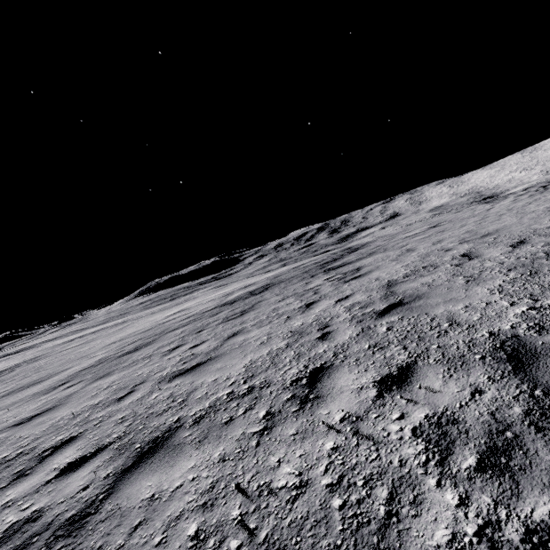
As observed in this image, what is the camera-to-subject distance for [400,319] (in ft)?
15.2

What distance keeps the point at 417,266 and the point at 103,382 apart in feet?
29.3

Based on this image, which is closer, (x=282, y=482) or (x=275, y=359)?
(x=282, y=482)

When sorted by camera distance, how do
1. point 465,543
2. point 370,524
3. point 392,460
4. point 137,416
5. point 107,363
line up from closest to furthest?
point 465,543 < point 370,524 < point 392,460 < point 137,416 < point 107,363

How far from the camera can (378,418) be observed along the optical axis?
2.60 meters

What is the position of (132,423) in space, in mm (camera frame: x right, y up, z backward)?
(-2153, -2254, -4266)

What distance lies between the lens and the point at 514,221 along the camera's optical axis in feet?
30.8

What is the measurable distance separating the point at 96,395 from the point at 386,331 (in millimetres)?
6311

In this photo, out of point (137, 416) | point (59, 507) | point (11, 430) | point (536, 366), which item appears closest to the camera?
point (536, 366)

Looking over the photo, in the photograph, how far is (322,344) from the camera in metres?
4.74

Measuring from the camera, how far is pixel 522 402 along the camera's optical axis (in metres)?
2.25

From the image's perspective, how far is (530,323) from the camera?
3.26 meters

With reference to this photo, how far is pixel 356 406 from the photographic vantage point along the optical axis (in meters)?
2.88

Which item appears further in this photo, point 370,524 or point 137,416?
point 137,416

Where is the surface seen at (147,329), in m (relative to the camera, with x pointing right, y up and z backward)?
(-7.07, -3.04, -15.72)

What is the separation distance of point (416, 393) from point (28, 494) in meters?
4.59

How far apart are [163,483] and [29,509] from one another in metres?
1.71

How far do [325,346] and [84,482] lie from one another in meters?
3.50

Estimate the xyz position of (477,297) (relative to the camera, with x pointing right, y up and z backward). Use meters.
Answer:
(3.15, -0.35, -4.46)

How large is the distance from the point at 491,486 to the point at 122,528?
9.22ft

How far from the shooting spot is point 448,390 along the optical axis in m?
2.66

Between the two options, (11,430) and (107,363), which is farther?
(107,363)

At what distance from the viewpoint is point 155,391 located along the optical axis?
529 centimetres
